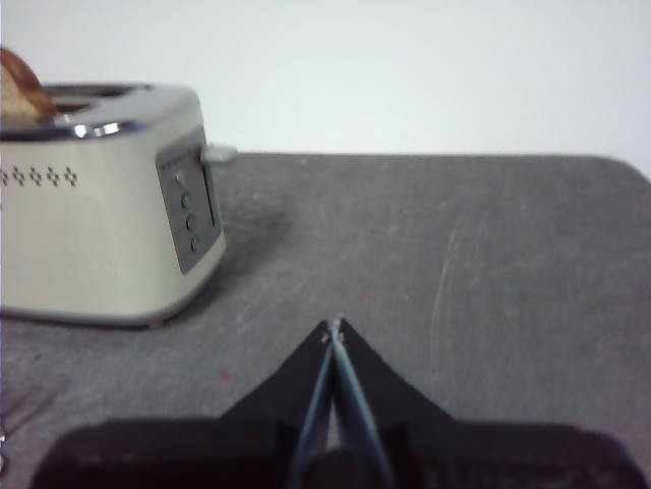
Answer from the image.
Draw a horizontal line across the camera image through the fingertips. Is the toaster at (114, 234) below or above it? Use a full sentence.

The toaster at (114, 234) appears above the fingertips in the camera image.

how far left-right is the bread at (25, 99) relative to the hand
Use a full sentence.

The side-to-side move that centers the gripper on the bread at (25, 99) is 22.5 centimetres left.

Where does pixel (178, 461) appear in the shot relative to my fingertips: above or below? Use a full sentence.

In the shot, pixel (178, 461) is below the fingertips.

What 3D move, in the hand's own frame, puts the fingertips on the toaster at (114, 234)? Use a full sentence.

The fingertips will meet the toaster at (114, 234) after a gripper-frame move of 16.3 centimetres left, 4.6 centimetres down and 21.7 centimetres forward.

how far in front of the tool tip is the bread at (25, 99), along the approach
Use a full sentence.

Counting only the direction the gripper points, the bread at (25, 99) is ahead of the jaw tips by 24.7 centimetres.

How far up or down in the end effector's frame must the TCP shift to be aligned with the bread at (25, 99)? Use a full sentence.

The gripper's vertical error to the bread at (25, 99), expressed in its own frame, is 4.9 centimetres up.

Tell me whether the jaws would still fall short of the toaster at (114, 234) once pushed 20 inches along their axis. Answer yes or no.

no

